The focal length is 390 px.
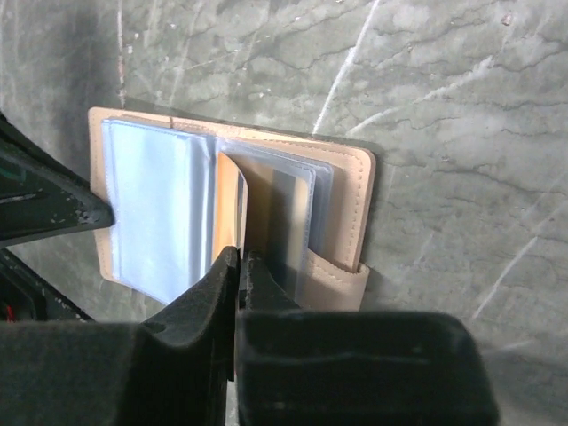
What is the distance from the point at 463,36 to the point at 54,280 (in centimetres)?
34.2

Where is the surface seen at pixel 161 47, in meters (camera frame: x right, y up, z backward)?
(-0.059, 0.080, -0.181)

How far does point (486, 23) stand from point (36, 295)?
38.7 centimetres

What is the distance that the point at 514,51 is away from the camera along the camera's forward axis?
0.340 feet

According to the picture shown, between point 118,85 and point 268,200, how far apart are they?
0.396 ft

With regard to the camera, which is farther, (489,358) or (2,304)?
(2,304)

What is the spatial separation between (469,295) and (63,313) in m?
0.32

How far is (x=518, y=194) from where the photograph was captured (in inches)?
4.33

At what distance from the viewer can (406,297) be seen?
5.32 inches

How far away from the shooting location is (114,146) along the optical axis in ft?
0.65

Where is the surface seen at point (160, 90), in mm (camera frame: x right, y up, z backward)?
(-62, 61, -187)

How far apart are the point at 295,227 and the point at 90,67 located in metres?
0.17

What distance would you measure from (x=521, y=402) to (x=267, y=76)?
138mm

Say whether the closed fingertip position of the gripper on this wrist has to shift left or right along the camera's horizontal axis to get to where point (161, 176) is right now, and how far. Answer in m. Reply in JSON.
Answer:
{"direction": "left", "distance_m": 0.045}

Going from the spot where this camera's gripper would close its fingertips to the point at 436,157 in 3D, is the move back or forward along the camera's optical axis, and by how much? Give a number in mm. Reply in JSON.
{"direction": "back", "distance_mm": 28}

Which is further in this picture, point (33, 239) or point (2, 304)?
point (2, 304)

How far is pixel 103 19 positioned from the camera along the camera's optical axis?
0.667 feet

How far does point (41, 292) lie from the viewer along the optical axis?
1.113 ft

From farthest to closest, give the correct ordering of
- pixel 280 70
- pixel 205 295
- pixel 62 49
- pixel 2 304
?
pixel 2 304 > pixel 62 49 > pixel 280 70 > pixel 205 295

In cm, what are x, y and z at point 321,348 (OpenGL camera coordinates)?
(0.3, -1.1, -3.3)

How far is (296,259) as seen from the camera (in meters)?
0.15

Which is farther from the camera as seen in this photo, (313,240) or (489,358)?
(313,240)

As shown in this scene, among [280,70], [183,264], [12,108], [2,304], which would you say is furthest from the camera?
[2,304]

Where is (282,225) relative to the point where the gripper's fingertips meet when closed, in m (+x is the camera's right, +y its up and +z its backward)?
(0.015, 0.013, -0.002)

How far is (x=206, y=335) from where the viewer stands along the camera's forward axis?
67mm

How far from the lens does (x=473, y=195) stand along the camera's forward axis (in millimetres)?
116

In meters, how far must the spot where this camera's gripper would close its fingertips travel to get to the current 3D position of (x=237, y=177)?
0.03
